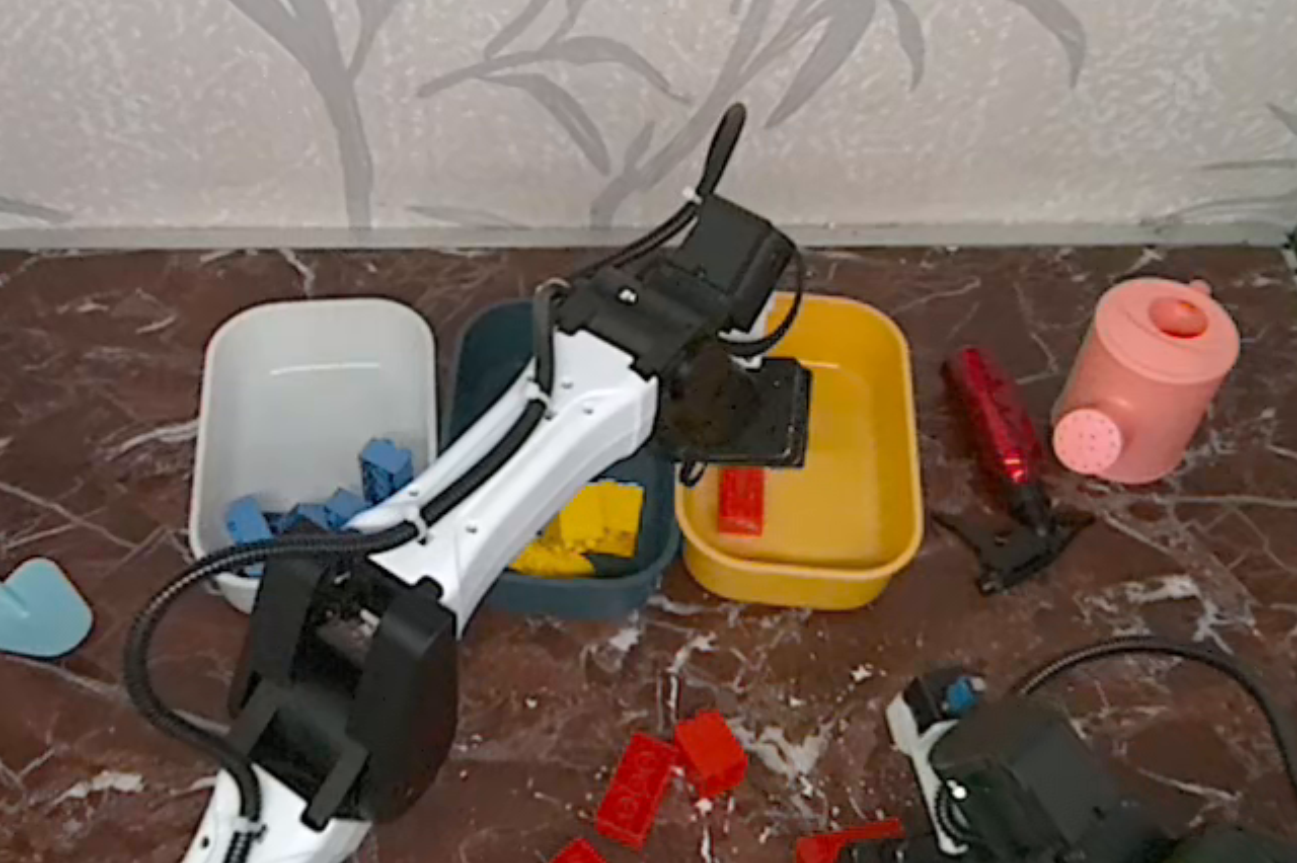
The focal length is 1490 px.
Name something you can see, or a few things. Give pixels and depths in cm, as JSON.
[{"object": "small red lego brick", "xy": [714, 758], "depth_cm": 91.9}, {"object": "red lego brick upright", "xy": [645, 768], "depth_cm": 91.8}, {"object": "pink toy watering can", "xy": [1154, 357], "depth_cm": 100.2}]
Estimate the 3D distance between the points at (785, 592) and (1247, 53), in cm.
55.9
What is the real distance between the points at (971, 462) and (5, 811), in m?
0.691
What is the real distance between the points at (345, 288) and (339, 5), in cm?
22.6
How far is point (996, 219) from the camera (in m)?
1.270
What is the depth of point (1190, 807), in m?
0.921
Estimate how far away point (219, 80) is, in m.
1.156
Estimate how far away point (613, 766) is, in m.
0.932
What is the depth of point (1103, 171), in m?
1.241
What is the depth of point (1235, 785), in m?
0.938
